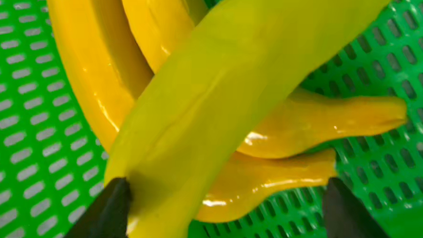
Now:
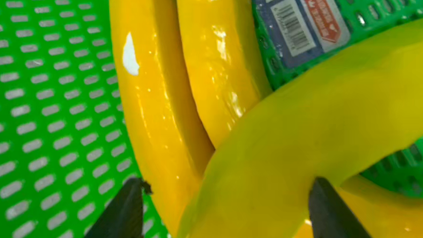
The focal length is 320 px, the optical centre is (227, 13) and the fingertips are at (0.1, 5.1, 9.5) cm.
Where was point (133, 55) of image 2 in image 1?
out of view
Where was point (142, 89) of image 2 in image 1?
[67, 7]
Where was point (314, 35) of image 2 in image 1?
out of view
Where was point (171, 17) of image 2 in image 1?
out of view
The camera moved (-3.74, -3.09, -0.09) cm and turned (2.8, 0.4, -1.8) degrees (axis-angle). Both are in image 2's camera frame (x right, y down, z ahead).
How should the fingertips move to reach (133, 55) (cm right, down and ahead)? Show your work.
Match in image 1: out of view, so can't triangulate
Depth ~ 14.4 cm
Right of the camera = (x - centre x) * depth / focal length = (133 - 227) * 14.4 / 320 = -4.2 cm
Down from the camera = (y - centre y) * depth / focal length = (55 - 13) * 14.4 / 320 = 1.9 cm
Offset = (right, down, depth) - fingertips = (-4.2, 1.9, 14.4) - (0.1, 5.1, 9.5) = (-4.3, -3.2, 4.9) cm
Would the fingertips close on that exact spot? no
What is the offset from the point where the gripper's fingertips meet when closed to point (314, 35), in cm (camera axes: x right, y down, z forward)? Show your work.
Match in image 1: out of view, so can't triangulate
Depth ~ 15.9 cm
Right of the camera = (x - centre x) * depth / focal length = (314 - 227) * 15.9 / 320 = 4.3 cm
Down from the camera = (y - centre y) * depth / focal length = (35 - 13) * 15.9 / 320 = 1.1 cm
Offset = (right, down, depth) - fingertips = (4.3, 1.1, 15.9) - (0.1, 5.1, 9.5) = (4.2, -4.0, 6.4) cm
Would the fingertips close on that exact spot? no
